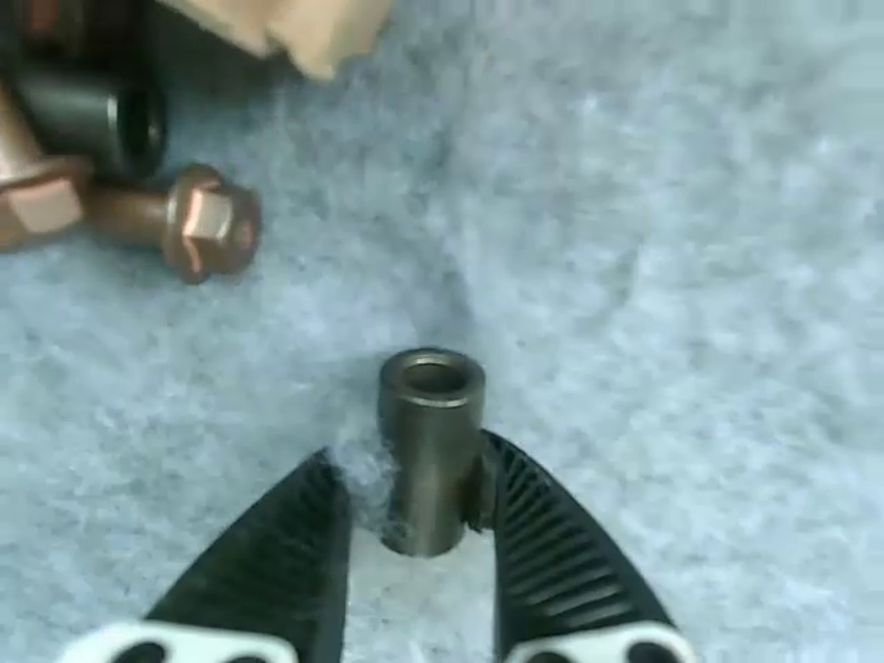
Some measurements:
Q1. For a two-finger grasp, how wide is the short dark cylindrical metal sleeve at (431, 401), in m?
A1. 0.016

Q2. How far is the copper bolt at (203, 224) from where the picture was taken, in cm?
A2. 10.1

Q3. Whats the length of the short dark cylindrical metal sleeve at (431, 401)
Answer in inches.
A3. 1.5

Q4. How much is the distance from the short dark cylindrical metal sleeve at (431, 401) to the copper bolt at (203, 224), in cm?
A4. 4.7

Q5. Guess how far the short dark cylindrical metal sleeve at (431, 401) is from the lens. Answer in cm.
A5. 10.1

